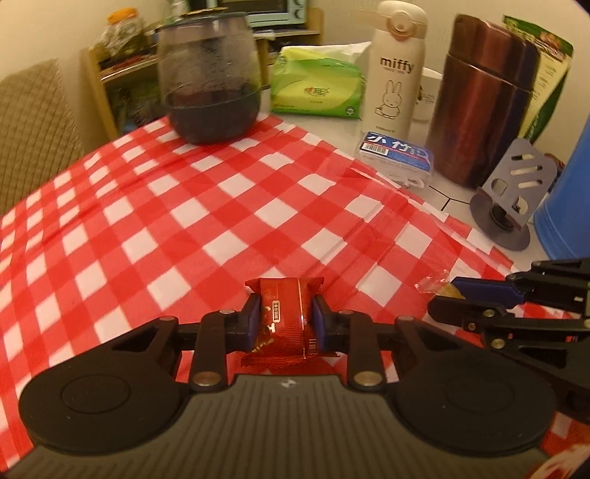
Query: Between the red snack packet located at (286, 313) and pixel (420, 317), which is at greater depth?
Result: pixel (420, 317)
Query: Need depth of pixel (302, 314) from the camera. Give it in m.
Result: 0.133 metres
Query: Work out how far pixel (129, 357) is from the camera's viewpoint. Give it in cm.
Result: 6.2 centimetres
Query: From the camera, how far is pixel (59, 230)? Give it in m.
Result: 0.219 metres
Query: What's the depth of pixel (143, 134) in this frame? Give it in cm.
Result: 34.8 centimetres
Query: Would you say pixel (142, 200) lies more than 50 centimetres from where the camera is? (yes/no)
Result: no
